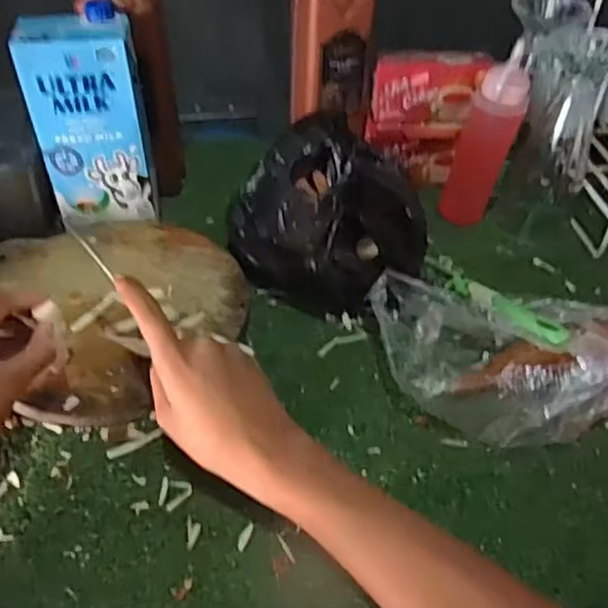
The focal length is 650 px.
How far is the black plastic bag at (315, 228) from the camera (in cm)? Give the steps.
Edges: (269, 147), (418, 277)
True size ≈ 17.1 cm
Size in pixels = √((418 - 269)² + (277 - 147)²) = 198 px
Distance from the camera = focal length · true size / size in pixels = 650 · 17.1 / 198 = 56.1 cm
